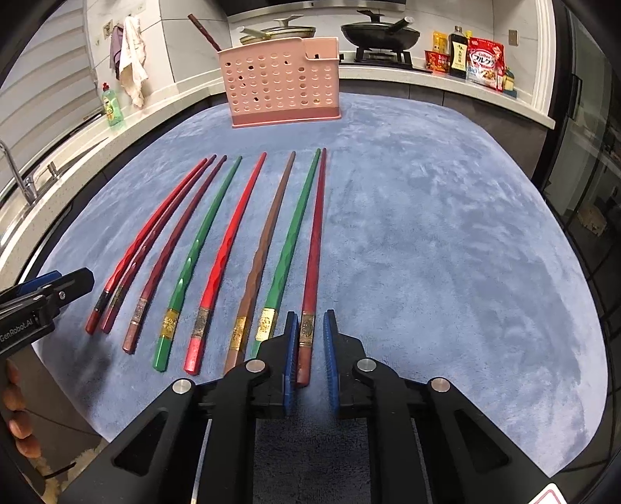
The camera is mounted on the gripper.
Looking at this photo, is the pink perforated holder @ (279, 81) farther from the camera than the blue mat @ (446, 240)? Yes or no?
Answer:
yes
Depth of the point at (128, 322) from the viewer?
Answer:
13.1 centimetres
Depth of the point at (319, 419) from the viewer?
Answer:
9.5 centimetres
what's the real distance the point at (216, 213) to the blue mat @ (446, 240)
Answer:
18.9 centimetres
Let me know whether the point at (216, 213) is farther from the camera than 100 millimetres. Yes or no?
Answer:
yes
